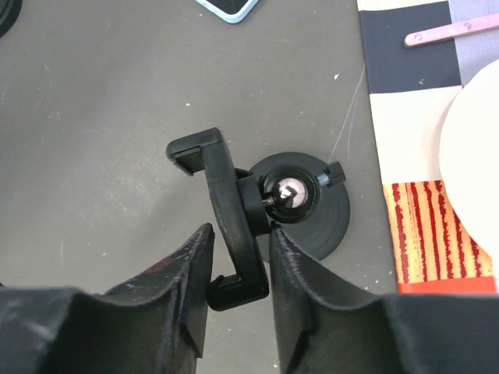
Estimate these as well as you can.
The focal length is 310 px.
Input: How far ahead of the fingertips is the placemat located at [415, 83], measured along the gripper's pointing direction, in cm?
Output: Roughly 19.5 centimetres
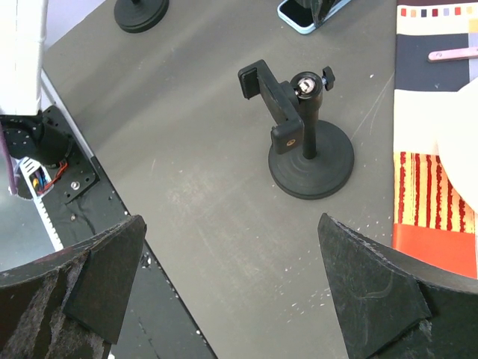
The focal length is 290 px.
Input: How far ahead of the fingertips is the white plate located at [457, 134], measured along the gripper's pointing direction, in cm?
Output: Roughly 17.4 centimetres
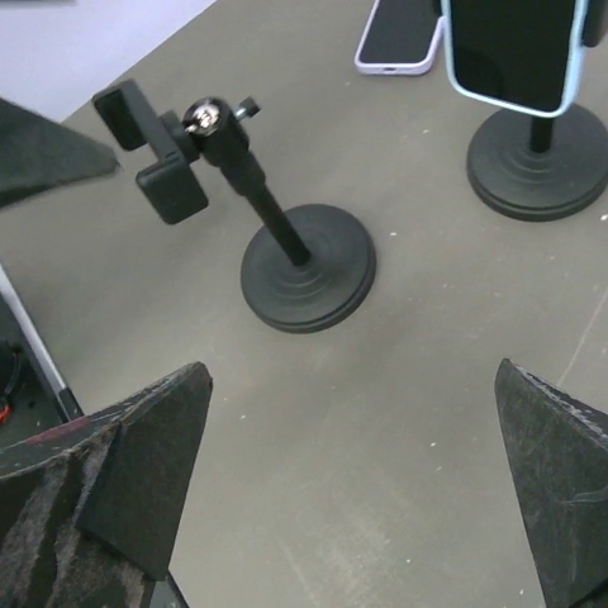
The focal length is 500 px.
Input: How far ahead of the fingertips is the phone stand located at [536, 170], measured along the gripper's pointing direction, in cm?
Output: Roughly 24.3 centimetres
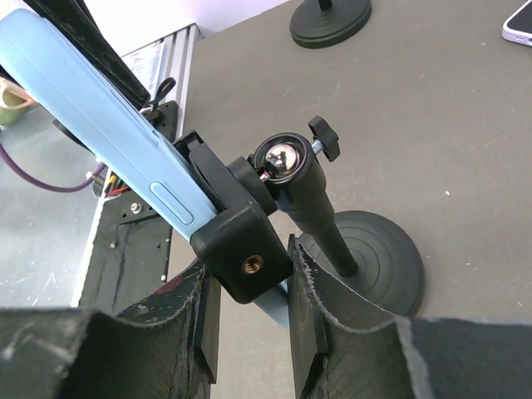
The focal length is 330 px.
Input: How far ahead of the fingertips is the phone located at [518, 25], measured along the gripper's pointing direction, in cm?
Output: Roughly 25.7 centimetres
